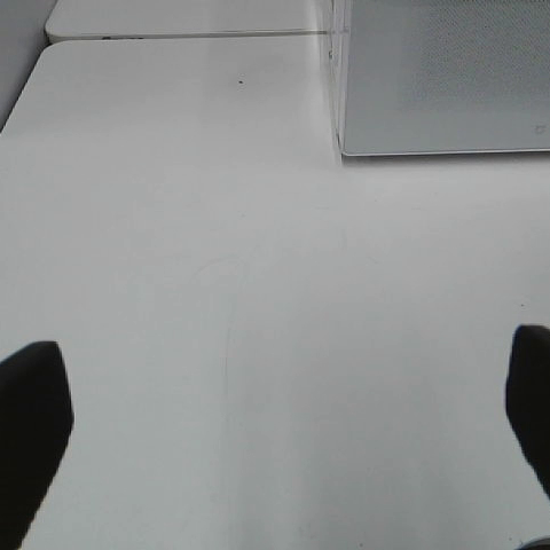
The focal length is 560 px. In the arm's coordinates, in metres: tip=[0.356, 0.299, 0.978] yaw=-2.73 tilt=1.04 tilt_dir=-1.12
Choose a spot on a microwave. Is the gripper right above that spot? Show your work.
Microwave: pixel (433, 75)
Where the gripper would land: below the image
Error right in the image ≈ 0.111 m
Error up in the image ≈ 0.347 m
Image right, in the arm's axes = (cos(yaw), sin(yaw)) = (cos(-2.73), sin(-2.73)) = (-0.916, -0.400)
Image up, in the arm's axes = (-sin(yaw), cos(yaw)) = (0.400, -0.916)
Move = error right * image right + error up * image up = 0.111 * (-0.916, -0.400) + 0.347 * (0.400, -0.916) = (0.037, -0.362) m
Goal = tip + move = (0.356, 0.299) + (0.037, -0.362) = (0.393, -0.063) m
Distance to move = sqrt(0.037^2 + (-0.362)^2) = 0.364 m
Lined up (within 0.02 m)? 0.364 >= 0.02, so no
